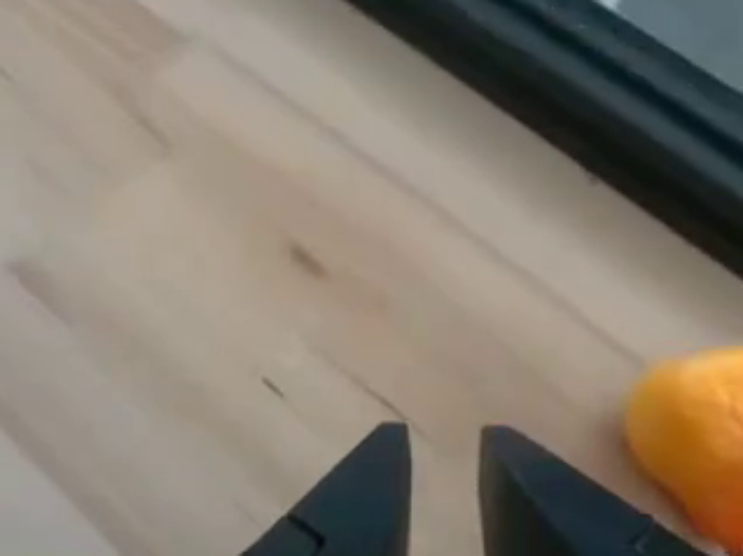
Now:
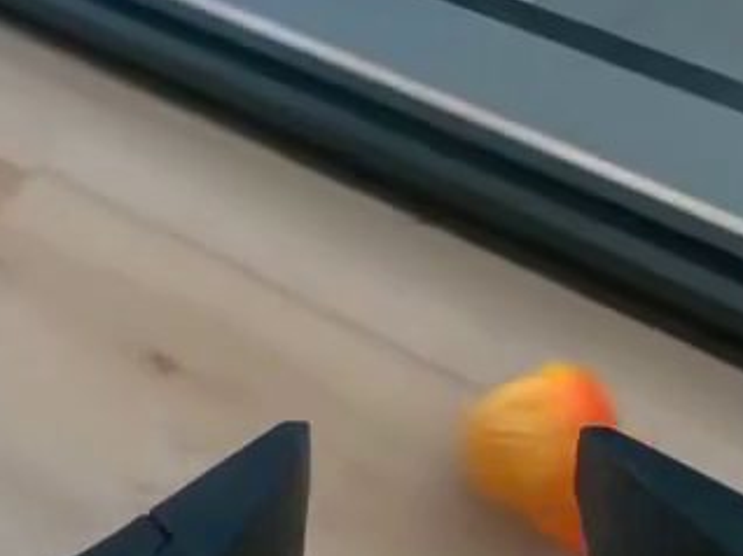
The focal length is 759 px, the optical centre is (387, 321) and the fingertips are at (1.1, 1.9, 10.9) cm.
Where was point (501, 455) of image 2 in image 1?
[685, 427]
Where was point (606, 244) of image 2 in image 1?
out of view
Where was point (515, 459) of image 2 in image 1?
[701, 433]
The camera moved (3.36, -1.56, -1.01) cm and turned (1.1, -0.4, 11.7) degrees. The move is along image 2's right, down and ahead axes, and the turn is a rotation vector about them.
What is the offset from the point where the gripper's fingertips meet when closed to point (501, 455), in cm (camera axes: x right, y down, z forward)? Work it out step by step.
In image 1: (685, 427)
Lens distortion: small
Without the rotation = (685, 427) rotated by (-1.1, 0.4, -11.7) degrees = (709, 379)
Shift in x = 709 - 501 = 208 px
Pixels from centre = 709 - 387 = 322 px
Depth = (focal length * move right - pixels from centre * move ahead) / shift = (759 * 3.36 - 322 * (-1.01)) / 208 = (2550.24 - (-325.22)) / 208 = 2875.46 / 208 = 13.8 cm
Right of the camera = (x - centre x) * depth / focal length = (501 - 387) * 13.8 / 759 = 2.1 cm
Down from the camera = (y - centre y) * depth / focal length = (455 - 321) * 13.8 / 759 = 2.4 cm
Offset = (right, down, depth) - fingertips = (2.1, 2.4, 13.8) - (1.1, 1.9, 10.9) = (1.0, 0.5, 2.9) cm
If I closed now, would that point be between the fingertips? no
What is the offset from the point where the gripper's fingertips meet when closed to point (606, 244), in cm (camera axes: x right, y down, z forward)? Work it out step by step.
In image 1: out of view, so can't triangulate
Estimated depth: about 16.7 cm
Right of the camera = (x - centre x) * depth / focal length = (606 - 387) * 16.7 / 759 = 4.8 cm
Down from the camera = (y - centre y) * depth / focal length = (244 - 321) * 16.7 / 759 = -1.7 cm
Offset = (right, down, depth) - fingertips = (4.8, -1.7, 16.7) - (1.1, 1.9, 10.9) = (3.7, -3.6, 5.8) cm
If I closed now, would that point be between the fingertips? no
